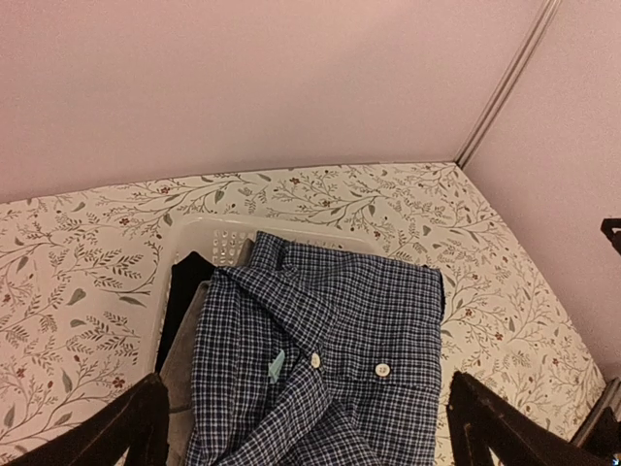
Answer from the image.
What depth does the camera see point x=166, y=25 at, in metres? 0.360 m
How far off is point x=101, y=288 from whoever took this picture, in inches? 15.1 in
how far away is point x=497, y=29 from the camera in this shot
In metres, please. 0.551 m
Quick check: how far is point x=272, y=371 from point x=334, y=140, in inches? 20.2 in
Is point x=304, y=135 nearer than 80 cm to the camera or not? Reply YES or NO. YES
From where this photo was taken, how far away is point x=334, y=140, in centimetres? 64.8 cm
